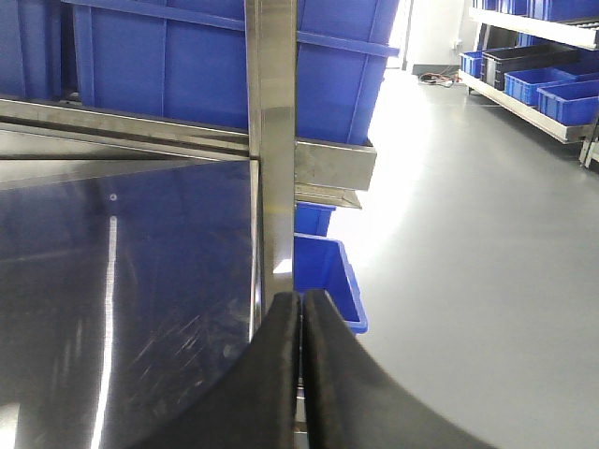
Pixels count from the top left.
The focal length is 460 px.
Input: i need the depth for pixel (219,36)
Reply in plain English.
Output: Roughly 66.6 cm from the viewpoint.
Input: Report the depth value at pixel (302,383). Reply in plain English.
Output: Estimated at 10.8 cm.
Input: Is distance camera to pixel (67,93) smaller than 100 cm? (yes/no)
Output: yes
Input: The smooth gray floor seen at (468,234) and pixel (550,178): which is further from the camera? Reply in plain English.
Output: Pixel (550,178) lies farther out.
